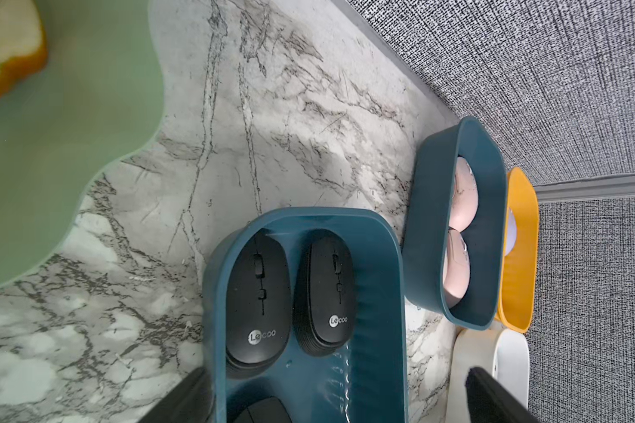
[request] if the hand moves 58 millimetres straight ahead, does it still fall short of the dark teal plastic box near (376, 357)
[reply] yes
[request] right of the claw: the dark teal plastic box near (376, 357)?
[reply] yes
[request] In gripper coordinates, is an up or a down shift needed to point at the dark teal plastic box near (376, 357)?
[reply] down
